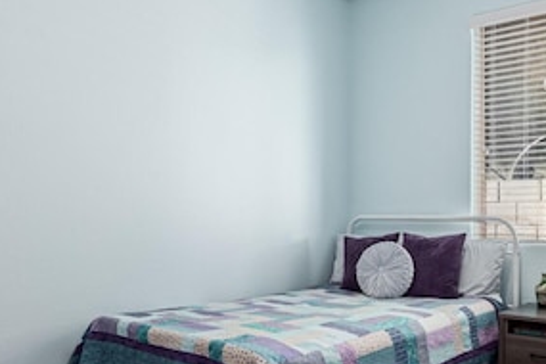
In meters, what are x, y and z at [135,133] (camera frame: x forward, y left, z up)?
(3.16, 0.67, 0.24)

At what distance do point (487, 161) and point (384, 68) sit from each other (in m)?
1.04

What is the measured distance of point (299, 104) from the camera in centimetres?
398

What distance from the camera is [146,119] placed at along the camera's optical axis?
321 centimetres

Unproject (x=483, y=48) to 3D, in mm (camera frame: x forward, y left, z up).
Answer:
(3611, -1353, 853)

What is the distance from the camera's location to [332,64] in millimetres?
4219

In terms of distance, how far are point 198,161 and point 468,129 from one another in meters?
1.68

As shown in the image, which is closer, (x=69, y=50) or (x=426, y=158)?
(x=69, y=50)

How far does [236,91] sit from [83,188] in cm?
110

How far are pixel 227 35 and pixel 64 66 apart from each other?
3.29ft

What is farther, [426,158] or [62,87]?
[426,158]

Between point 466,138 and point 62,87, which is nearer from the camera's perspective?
point 62,87

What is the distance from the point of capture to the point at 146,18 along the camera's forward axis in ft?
10.6

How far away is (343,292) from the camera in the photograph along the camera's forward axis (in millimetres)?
3584

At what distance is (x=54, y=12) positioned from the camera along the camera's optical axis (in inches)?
115

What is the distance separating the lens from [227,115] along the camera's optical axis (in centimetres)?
356

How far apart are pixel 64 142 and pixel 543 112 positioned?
2.60 meters

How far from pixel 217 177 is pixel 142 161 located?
0.47m

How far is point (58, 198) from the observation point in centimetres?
288

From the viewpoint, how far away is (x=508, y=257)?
3.31m

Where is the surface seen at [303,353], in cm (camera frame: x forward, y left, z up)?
(203, -11, -60)
